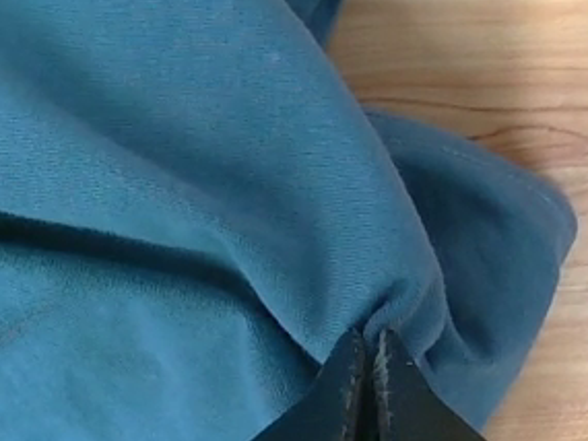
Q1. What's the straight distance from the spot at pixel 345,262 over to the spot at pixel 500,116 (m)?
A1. 0.060 metres

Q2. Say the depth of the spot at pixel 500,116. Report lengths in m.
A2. 0.190 metres

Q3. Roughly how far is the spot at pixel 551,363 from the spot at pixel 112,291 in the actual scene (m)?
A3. 0.109 metres

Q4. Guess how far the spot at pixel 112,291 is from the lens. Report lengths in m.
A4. 0.192 metres

